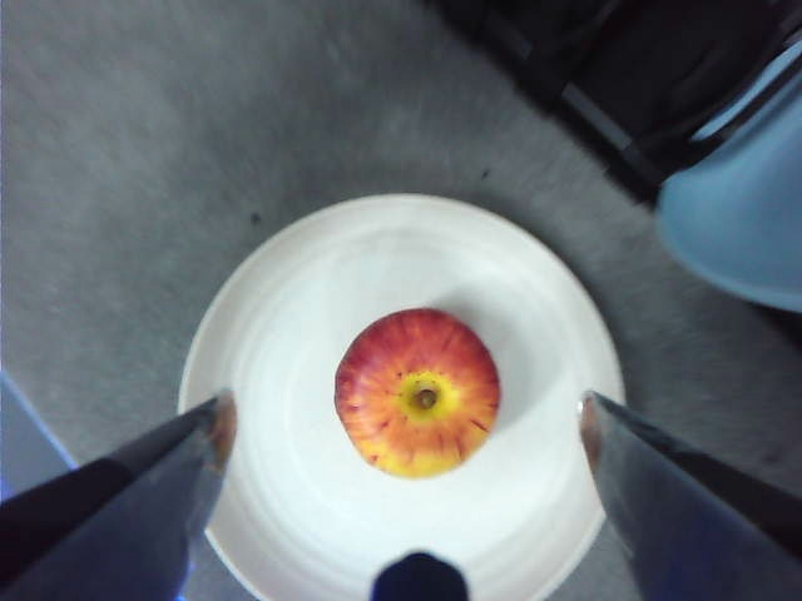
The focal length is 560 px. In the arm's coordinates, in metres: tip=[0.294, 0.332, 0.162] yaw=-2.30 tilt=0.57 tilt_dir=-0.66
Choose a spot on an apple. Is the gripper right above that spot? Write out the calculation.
Apple: at (416, 392)
Spot straight below the gripper: (418, 408)
Error right in the image ~ -0.001 m
Error up in the image ~ 0.006 m
Image right, in the arm's axes = (cos(yaw), sin(yaw)) = (cos(-2.30), sin(-2.30)) = (-0.666, -0.746)
Image up, in the arm's axes = (-sin(yaw), cos(yaw)) = (0.746, -0.666)
Move = error right * image right + error up * image up = -0.001 * (-0.666, -0.746) + 0.006 * (0.746, -0.666) = (0.005, -0.003) m
Goal = tip + move = (0.294, 0.332) + (0.005, -0.003) = (0.299, 0.329) m
Length of the move = sqrt(0.005**2 + (-0.003)**2) = 0.006 m
Lined up (within 0.02 m)? 0.006 < 0.02, so yes
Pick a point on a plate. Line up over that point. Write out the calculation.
Plate: at (290, 319)
Spot straight below the gripper: (418, 408)
Error right in the image ~ -0.064 m
Error up in the image ~ 0.042 m
Image right, in the arm's axes = (cos(yaw), sin(yaw)) = (cos(-2.30), sin(-2.30)) = (-0.666, -0.746)
Image up, in the arm's axes = (-sin(yaw), cos(yaw)) = (0.746, -0.666)
Move = error right * image right + error up * image up = -0.064 * (-0.666, -0.746) + 0.042 * (0.746, -0.666) = (0.074, 0.020) m
Goal = tip + move = (0.294, 0.332) + (0.074, 0.020) = (0.368, 0.352) m
Length of the move = sqrt(0.074**2 + 0.020**2) = 0.077 m
Lined up to begin with (within 0.02 m)? 0.077 >= 0.02, so no
